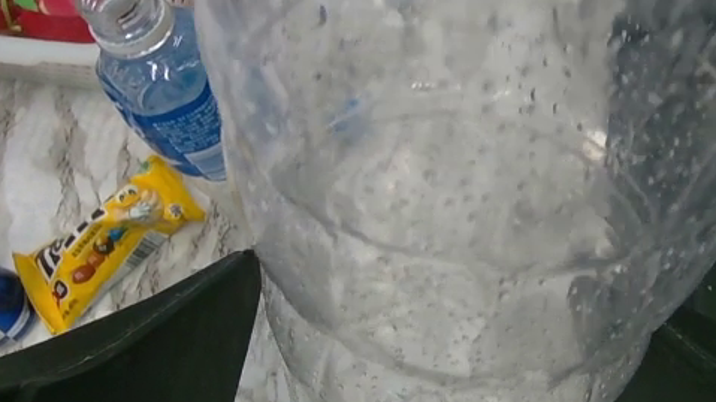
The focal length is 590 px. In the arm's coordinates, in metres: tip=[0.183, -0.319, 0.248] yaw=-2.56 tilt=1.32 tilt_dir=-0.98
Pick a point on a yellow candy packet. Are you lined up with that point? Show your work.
Yellow candy packet: at (72, 271)
Where the gripper would land if lowered straight down: (446, 387)
Offset right in the image ≈ -0.233 m
Offset up in the image ≈ 0.067 m
Image right, in the arm's axes = (cos(yaw), sin(yaw)) = (cos(-2.56), sin(-2.56)) = (-0.836, -0.549)
Image up, in the arm's axes = (-sin(yaw), cos(yaw)) = (0.549, -0.836)
Move = offset right * image right + offset up * image up = -0.233 * (-0.836, -0.549) + 0.067 * (0.549, -0.836) = (0.232, 0.072) m
Goal = tip + move = (0.183, -0.319) + (0.232, 0.072) = (0.415, -0.247) m
Distance to move = sqrt(0.232^2 + 0.072^2) = 0.243 m
Lined up (within 0.02 m)? 0.243 >= 0.02, so no
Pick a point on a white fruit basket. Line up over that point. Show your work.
White fruit basket: at (50, 62)
Where the gripper would land if lowered straight down: (446, 387)
Offset right in the image ≈ -0.227 m
Offset up in the image ≈ 0.171 m
Image right, in the arm's axes = (cos(yaw), sin(yaw)) = (cos(-2.56), sin(-2.56)) = (-0.836, -0.549)
Image up, in the arm's axes = (-sin(yaw), cos(yaw)) = (0.549, -0.836)
Move = offset right * image right + offset up * image up = -0.227 * (-0.836, -0.549) + 0.171 * (0.549, -0.836) = (0.284, -0.018) m
Goal = tip + move = (0.183, -0.319) + (0.284, -0.018) = (0.467, -0.337) m
Distance to move = sqrt(0.284^2 + (-0.018)^2) = 0.285 m
Already lined up (within 0.02 m)? 0.285 >= 0.02, so no
